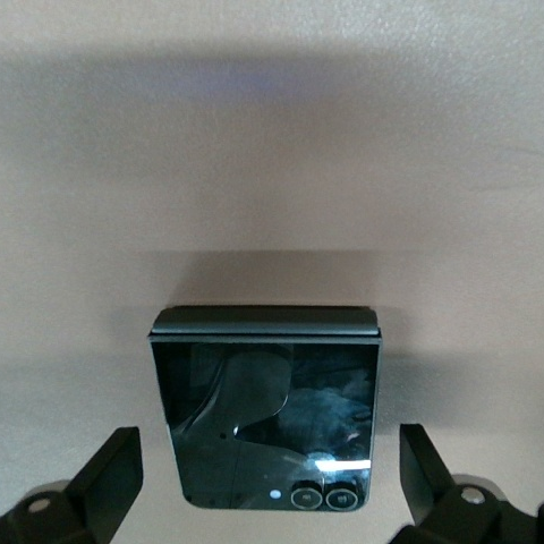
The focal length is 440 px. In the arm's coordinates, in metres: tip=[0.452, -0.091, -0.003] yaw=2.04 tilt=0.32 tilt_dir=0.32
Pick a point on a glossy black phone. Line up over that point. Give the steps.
Glossy black phone: at (263, 408)
Where the gripper would land: (270, 433)
Gap right in the picture: about 0.000 m
Gap up in the picture: about 0.019 m
Picture right, in the arm's axes = (cos(yaw), sin(yaw)) = (cos(2.04), sin(2.04)) = (-0.452, 0.892)
Picture up, in the arm's axes = (-sin(yaw), cos(yaw)) = (-0.892, -0.452)
Move = gap right * picture right + gap up * picture up = 0.000 * (-0.452, 0.892) + 0.019 * (-0.892, -0.452) = (-0.017, -0.009) m
Target = tip + move = (0.452, -0.091) + (-0.017, -0.009) = (0.435, -0.100) m
Length of the move = sqrt((-0.017)^2 + (-0.009)^2) = 0.019 m
Lined up before moving (within 0.02 m)? 0.019 < 0.02, so yes
